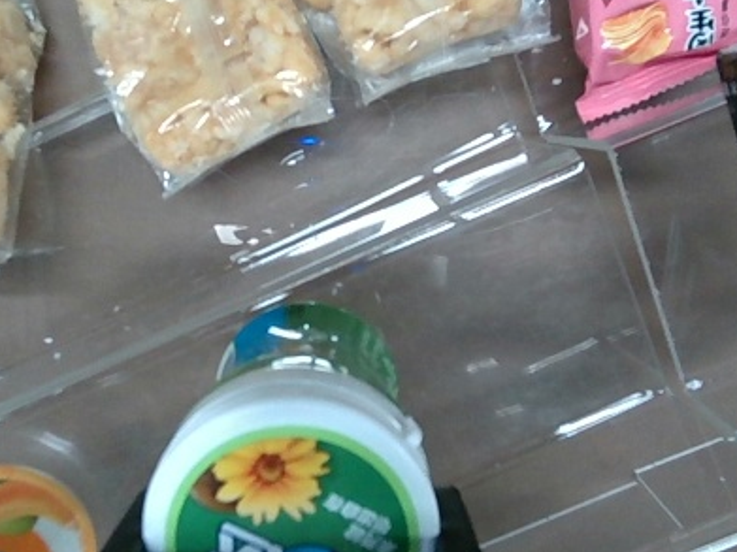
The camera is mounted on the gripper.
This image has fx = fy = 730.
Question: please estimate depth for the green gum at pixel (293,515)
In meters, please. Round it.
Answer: I'd estimate 0.13m.

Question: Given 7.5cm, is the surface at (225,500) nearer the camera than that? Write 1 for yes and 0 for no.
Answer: 0

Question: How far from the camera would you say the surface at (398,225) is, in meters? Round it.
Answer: It's 0.29m away.

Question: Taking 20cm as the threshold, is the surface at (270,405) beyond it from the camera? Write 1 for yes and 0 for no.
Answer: 0

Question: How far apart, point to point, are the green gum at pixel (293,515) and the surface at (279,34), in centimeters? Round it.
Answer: 16cm or so.

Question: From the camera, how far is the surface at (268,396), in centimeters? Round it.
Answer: Its depth is about 13cm.

